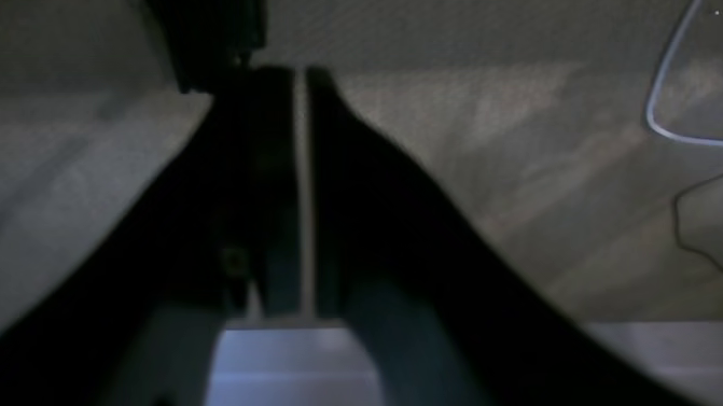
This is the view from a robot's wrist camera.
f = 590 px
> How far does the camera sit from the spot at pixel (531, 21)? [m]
Estimated at 0.644 m.
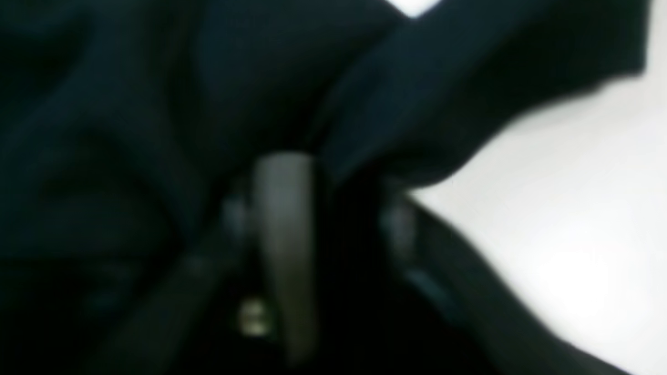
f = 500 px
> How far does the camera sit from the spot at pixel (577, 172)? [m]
Estimated at 0.111 m.
